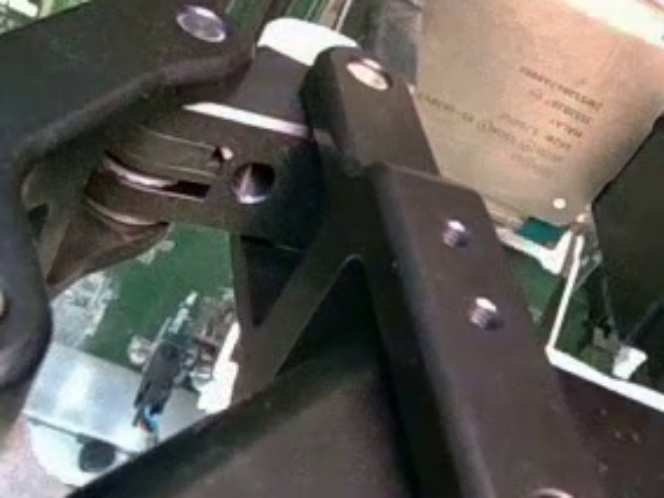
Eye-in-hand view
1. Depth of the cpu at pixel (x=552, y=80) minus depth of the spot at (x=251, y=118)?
3.5 cm
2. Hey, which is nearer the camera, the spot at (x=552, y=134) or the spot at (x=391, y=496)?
the spot at (x=391, y=496)
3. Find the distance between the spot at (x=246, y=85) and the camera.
11.0 cm
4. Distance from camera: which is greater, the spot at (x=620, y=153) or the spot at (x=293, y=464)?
the spot at (x=620, y=153)
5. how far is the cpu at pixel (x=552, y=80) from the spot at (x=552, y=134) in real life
1.0 cm
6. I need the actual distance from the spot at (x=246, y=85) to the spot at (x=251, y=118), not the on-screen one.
0.7 cm
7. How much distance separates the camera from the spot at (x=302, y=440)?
6.8 cm
